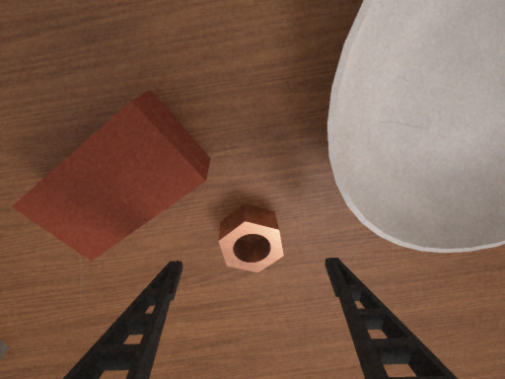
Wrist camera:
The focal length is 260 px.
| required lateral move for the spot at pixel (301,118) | right |
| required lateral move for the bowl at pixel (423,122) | right |
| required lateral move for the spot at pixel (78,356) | left |
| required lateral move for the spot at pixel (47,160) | left |
